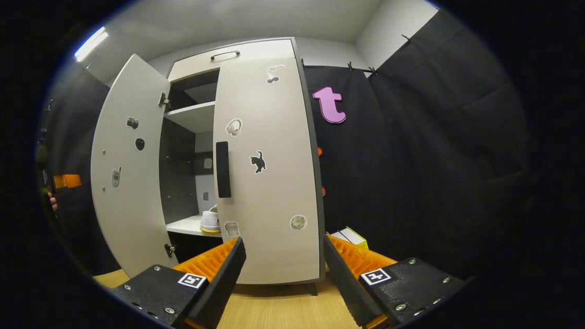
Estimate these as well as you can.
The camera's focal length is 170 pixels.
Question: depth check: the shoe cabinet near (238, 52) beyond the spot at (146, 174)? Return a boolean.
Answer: true

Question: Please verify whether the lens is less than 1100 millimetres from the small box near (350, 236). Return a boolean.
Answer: true

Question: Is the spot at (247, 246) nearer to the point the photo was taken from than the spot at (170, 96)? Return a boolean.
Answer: true

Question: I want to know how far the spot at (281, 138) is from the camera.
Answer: About 418 millimetres from the camera.

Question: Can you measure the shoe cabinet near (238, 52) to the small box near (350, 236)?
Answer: My estimate is 891 millimetres.

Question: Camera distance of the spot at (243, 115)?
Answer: 423 millimetres.

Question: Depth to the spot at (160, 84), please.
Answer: Approximately 388 millimetres.

